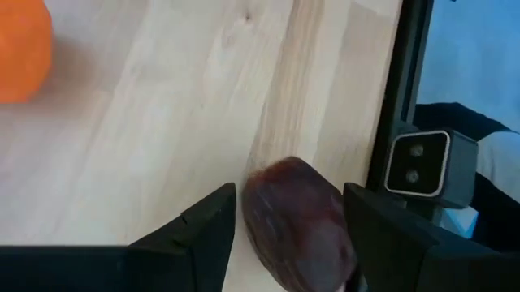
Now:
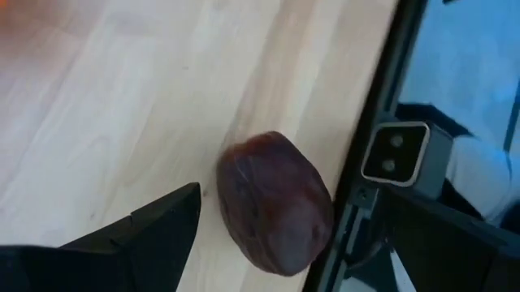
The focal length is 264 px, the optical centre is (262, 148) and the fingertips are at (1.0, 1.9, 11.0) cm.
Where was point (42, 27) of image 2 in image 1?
[76, 87]
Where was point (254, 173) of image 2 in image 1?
[276, 200]
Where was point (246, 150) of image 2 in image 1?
[267, 178]
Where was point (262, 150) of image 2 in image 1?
[281, 177]
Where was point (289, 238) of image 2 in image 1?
[317, 261]
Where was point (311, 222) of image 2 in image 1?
[337, 243]
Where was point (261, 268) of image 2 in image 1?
[292, 291]
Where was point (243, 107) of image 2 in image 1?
[260, 134]
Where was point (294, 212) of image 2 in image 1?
[319, 235]
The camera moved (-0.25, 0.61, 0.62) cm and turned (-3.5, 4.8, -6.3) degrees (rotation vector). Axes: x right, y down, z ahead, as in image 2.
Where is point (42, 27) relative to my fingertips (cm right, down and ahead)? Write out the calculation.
Match in image 1: (76, 87)
Lens distortion: small
With the camera's turn undone = (76, 87) rotated by (3.5, -4.8, 6.3) degrees = (46, 42)
Disparity in y = 42 - 27 = 15 px
Pixels from centre = 42 - 148 = -106 px
Depth = (focal length × move down - pixels from centre × move ahead) / disparity = (264 × 0.61 - (-106) × 0.62) / 15 = (161.04 - (-65.72)) / 15 = 226.76 / 15 = 15.1 cm
Right of the camera ≈ -12.8 cm
Down from the camera ≈ -7.0 cm
From the fingertips = (right, down, depth) - fingertips = (-12.8, -7.0, 15.1) - (1.0, 1.9, 11.0) = (-13.8, -8.9, 4.1) cm
Between the fingers? no
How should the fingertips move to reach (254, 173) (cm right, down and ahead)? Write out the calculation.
Match in image 1: (276, 200)
Lens distortion: small
With the camera's turn undone = (276, 200) rotated by (3.5, -4.8, 6.3) degrees = (249, 183)
Disparity in y = 183 - 173 = 10 px
Pixels from centre = 183 - 148 = 35 px
Depth = (focal length × move down - pixels from centre × move ahead) / disparity = (264 × 0.61 - 35 × 0.62) / 10 = (161.04 - 21.7) / 10 = 139.34 / 10 = 13.9 cm
Right of the camera = (x - centre x) × depth / focal length = (254 - 262) × 13.9 / 264 = -0.4 cm
Down from the camera = (y - centre y) × depth / focal length = (173 - 148) × 13.9 / 264 = 1.3 cm
From the fingertips = (right, down, depth) - fingertips = (-0.4, 1.3, 13.9) - (1.0, 1.9, 11.0) = (-1.4, -0.6, 2.9) cm
Between the fingers? no
